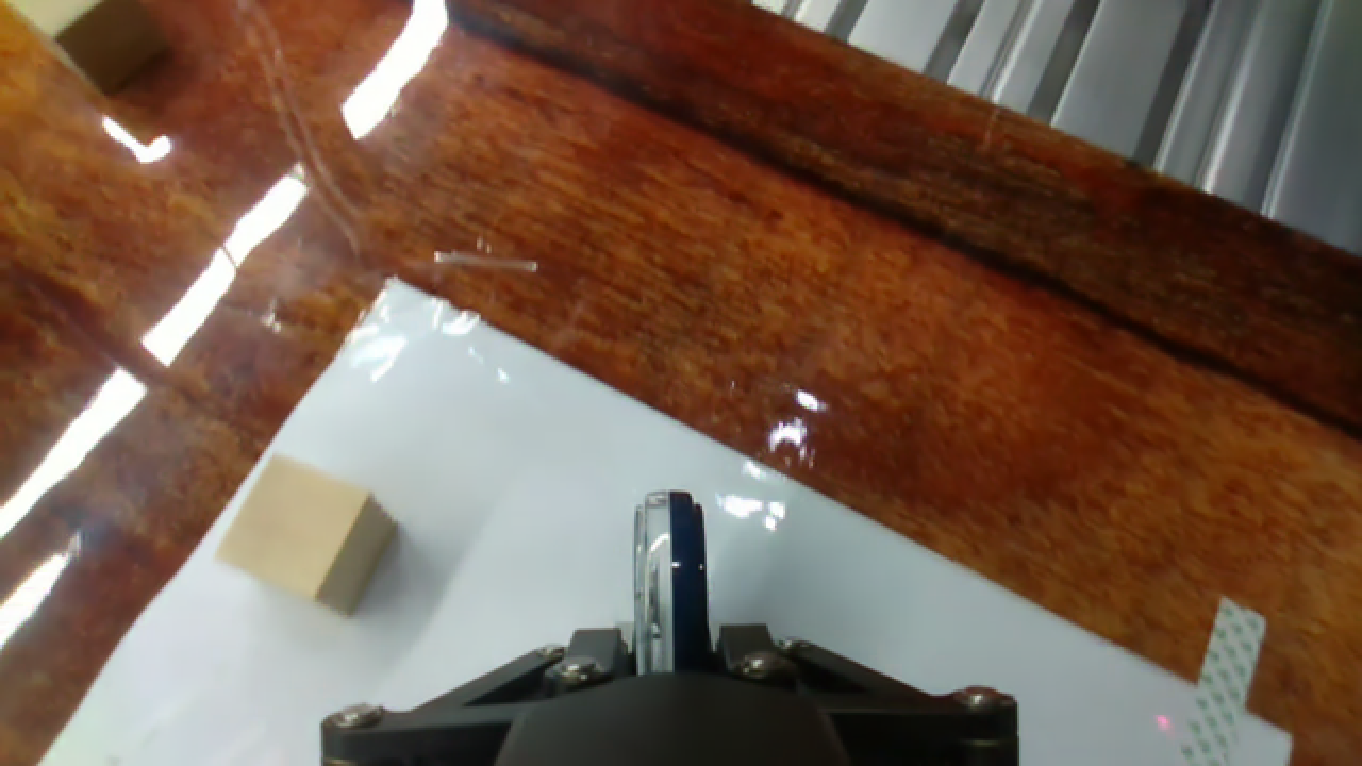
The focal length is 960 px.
> I need the width of the tan cube at column 309, row 533.
Roughly 1.5 inches
> Give the depth of the tan cube at column 309, row 533 relative to the camera.
Roughly 10.0 inches
